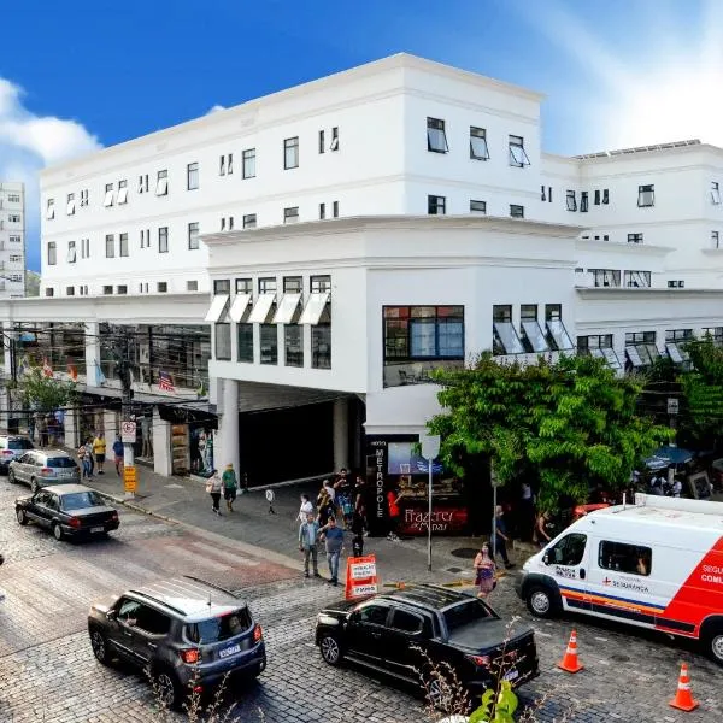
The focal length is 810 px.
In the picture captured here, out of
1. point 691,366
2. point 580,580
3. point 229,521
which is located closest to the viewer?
point 580,580

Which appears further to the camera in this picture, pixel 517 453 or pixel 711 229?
pixel 711 229

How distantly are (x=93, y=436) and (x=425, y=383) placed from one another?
20.7m

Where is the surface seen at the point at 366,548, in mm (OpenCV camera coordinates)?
(150, 5197, 22594)

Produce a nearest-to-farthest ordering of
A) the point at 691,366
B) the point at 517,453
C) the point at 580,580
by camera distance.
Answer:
the point at 580,580
the point at 517,453
the point at 691,366

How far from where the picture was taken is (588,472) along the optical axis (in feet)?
67.1

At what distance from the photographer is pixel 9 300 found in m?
45.4

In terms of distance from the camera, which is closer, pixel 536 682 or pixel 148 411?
pixel 536 682

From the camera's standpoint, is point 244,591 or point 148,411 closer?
point 244,591

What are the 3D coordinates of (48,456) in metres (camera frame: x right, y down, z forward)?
(-11.75, 3.55, 30.61)

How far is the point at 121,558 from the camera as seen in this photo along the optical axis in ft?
71.7

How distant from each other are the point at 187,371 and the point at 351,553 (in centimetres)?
1311

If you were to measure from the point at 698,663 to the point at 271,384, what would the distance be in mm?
18672

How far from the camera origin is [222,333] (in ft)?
94.9

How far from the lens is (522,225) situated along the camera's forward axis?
83.5 ft

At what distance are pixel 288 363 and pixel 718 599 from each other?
15.3 meters

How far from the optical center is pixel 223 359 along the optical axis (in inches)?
1137

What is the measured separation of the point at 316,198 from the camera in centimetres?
3144

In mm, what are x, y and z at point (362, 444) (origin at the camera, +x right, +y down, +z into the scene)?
(24, 3277, 32344)

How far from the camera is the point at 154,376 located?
34719 millimetres

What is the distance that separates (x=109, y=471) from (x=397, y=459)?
1644cm

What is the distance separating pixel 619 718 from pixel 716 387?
1850 centimetres

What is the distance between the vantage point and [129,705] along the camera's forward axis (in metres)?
13.2
